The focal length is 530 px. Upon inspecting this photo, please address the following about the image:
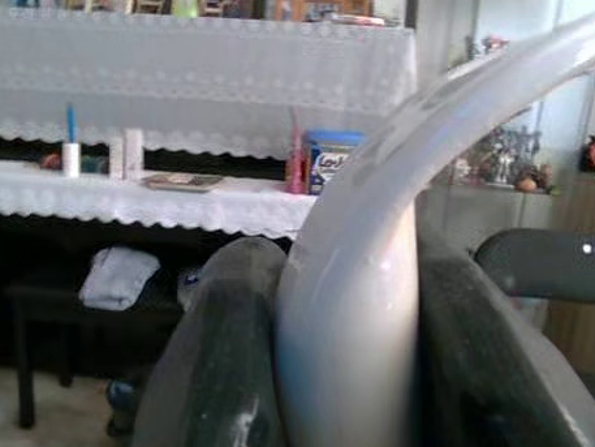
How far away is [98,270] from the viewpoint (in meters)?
1.312

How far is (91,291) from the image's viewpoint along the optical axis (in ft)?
4.174

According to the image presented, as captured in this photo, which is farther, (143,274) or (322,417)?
(143,274)

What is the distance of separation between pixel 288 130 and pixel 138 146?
16.83 inches

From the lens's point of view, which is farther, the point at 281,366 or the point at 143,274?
the point at 143,274

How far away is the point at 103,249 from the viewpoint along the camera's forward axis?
1387 mm

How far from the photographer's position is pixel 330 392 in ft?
0.213

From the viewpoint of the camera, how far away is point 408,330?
67 mm

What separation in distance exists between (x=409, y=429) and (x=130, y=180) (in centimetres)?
142.9

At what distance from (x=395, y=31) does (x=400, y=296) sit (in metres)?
1.541

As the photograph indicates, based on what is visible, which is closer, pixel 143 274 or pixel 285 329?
pixel 285 329

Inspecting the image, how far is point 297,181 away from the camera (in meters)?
1.374

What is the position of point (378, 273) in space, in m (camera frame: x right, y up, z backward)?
(0.010, -0.006, -0.064)

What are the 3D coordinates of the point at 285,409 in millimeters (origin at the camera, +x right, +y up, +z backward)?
(-2, -24, -67)

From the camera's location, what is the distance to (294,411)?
0.218 ft

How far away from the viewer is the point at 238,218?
131.9cm

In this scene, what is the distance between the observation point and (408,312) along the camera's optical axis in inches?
2.64

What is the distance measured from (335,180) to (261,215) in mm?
1245

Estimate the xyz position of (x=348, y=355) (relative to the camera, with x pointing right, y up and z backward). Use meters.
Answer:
(0.006, -0.016, -0.064)
